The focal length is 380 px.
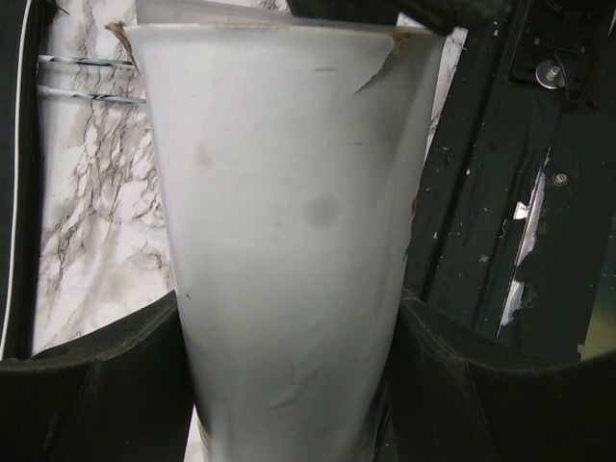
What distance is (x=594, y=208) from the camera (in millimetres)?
311

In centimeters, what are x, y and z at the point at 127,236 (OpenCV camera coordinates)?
(-17.8, 0.1, 36.4)

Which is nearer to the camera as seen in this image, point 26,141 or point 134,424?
point 134,424

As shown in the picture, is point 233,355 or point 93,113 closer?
point 233,355

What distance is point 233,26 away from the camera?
54 mm

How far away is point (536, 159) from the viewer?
32.7 centimetres

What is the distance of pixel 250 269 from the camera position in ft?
0.238

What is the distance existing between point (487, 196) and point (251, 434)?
303mm

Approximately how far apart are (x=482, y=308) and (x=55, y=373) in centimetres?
31.4

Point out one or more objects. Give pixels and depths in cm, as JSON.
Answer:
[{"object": "white open-ended tube", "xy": [289, 192], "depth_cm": 6.6}]

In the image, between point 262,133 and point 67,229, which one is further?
point 67,229

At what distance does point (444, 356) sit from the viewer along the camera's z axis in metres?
0.074

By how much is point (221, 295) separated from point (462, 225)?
293 millimetres

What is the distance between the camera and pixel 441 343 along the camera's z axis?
0.267 ft

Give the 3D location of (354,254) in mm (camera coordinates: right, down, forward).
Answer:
(9, 4, 74)

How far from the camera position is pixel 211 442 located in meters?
0.110

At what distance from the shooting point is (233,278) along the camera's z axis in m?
0.074

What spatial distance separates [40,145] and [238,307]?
43.0 cm
